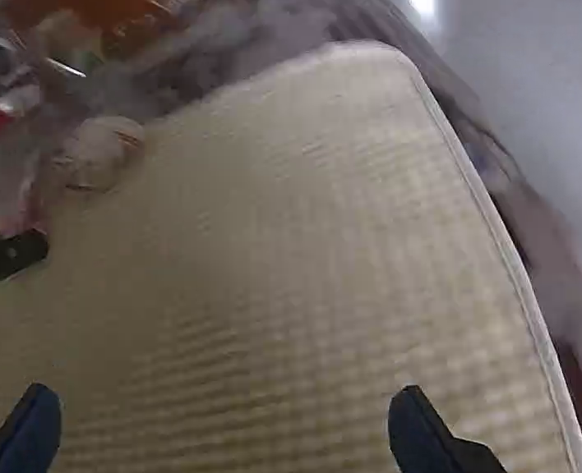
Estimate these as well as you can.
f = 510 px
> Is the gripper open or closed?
Open
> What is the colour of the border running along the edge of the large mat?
White
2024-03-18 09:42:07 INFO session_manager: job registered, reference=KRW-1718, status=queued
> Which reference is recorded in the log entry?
KRW-1718
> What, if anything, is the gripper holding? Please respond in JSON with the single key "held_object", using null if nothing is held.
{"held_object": null}
> How far off is pixel 323,291 from whoever took this picture?
27.0 cm
> Is the spot at pixel 264,324 nearer than 20 cm to the camera or not?
no
